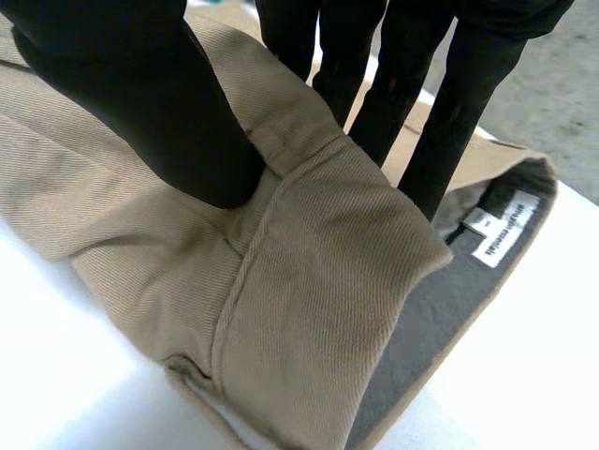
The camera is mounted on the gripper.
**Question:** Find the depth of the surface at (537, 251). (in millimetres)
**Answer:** 333

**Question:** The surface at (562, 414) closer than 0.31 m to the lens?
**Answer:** Yep

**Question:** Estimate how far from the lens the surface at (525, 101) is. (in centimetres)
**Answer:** 57.1

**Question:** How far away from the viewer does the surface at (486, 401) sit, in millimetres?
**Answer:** 179

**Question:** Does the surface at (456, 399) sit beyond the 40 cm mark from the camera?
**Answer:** Nope

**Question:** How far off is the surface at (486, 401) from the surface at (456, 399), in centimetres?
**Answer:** 1.9

